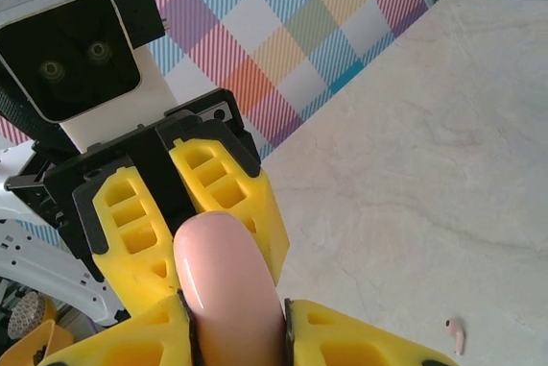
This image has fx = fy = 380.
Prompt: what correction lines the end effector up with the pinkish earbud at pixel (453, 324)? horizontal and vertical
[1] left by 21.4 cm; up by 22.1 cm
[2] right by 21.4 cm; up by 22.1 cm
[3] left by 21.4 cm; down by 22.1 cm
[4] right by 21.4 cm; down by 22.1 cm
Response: [4]

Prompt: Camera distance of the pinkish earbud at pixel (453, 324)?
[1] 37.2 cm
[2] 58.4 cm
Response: [1]

